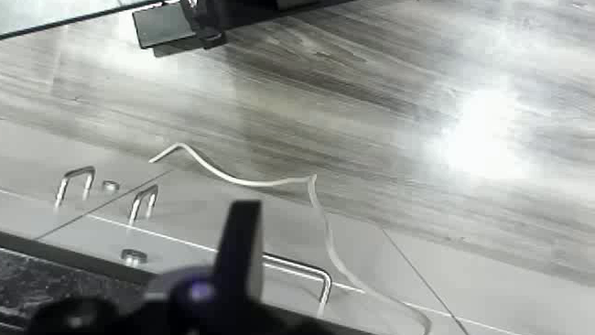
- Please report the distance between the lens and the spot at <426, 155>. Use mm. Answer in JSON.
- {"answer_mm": 1232}
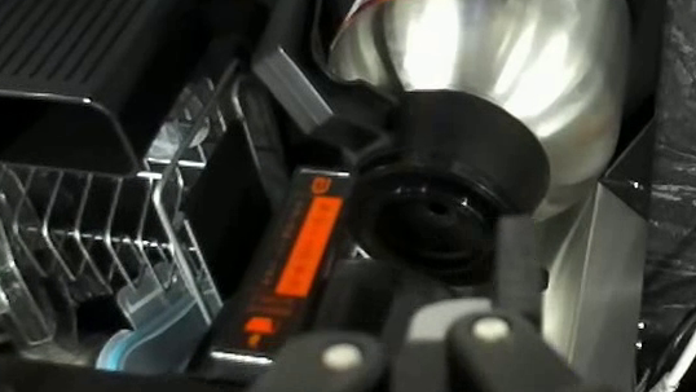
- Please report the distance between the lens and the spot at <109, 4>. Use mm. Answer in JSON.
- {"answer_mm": 586}
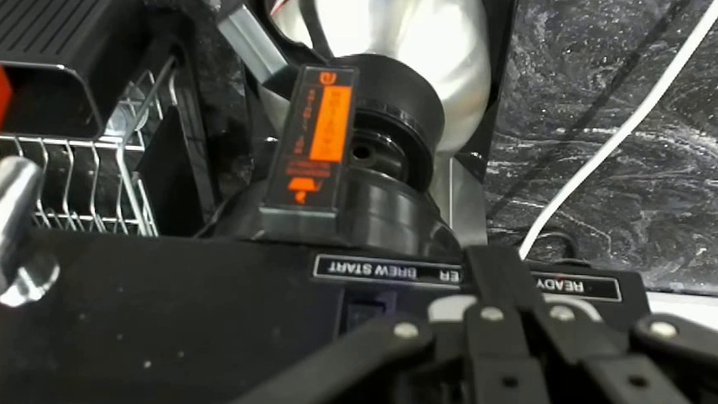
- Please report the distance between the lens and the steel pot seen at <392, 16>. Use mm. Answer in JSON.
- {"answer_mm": 397}
